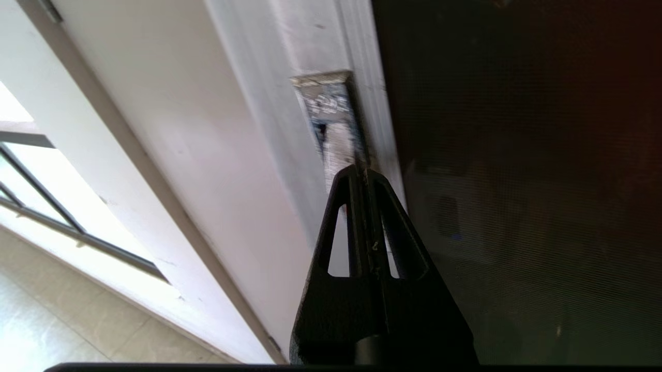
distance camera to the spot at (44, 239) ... 2.63 m
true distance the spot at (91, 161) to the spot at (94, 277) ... 1.97 m
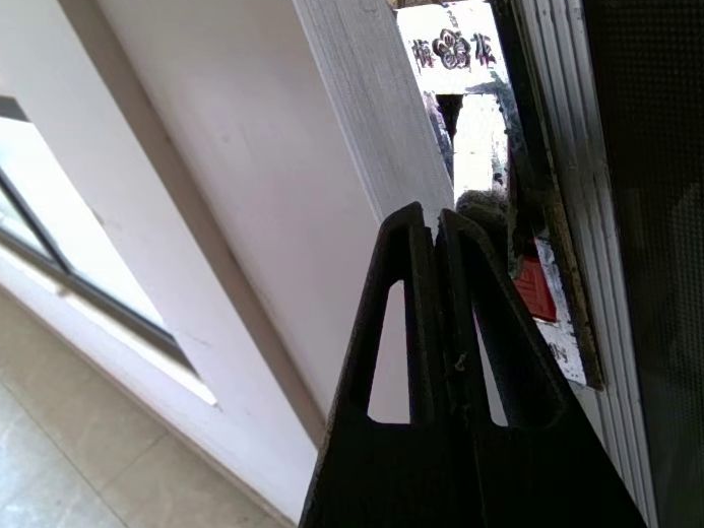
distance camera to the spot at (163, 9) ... 0.66 m
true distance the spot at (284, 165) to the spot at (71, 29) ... 0.33 m
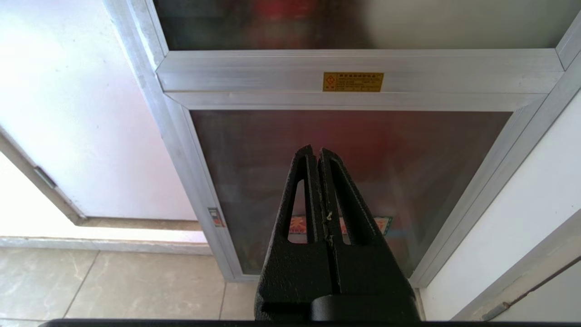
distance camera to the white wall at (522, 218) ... 0.53 m
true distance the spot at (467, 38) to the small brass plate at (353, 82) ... 0.15 m
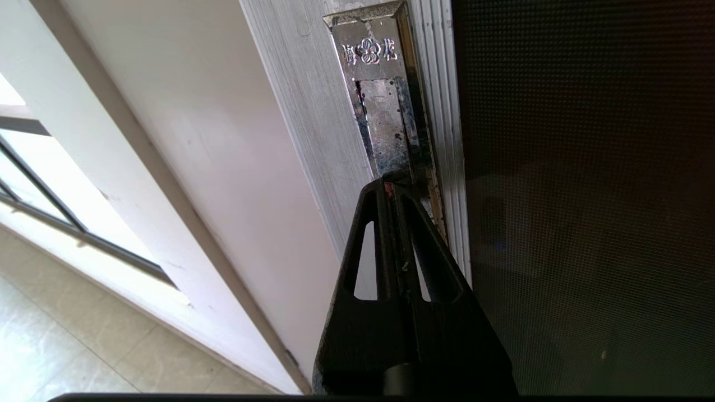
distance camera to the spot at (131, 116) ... 0.73 m
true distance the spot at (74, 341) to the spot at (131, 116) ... 2.11 m
